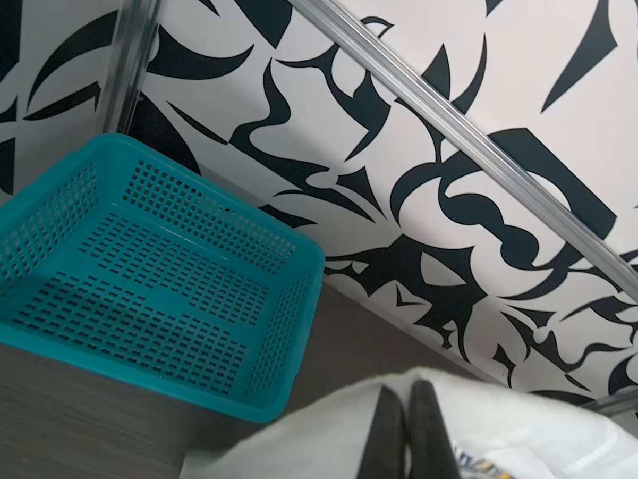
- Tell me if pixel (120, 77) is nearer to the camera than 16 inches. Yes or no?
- no
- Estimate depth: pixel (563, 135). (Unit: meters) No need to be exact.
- 0.44 meters
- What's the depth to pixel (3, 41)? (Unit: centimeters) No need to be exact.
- 40 centimeters
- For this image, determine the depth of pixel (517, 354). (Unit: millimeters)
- 783 millimeters
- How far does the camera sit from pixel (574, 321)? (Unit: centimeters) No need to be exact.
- 66 centimeters
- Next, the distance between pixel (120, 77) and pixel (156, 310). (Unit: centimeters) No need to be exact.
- 31 centimeters
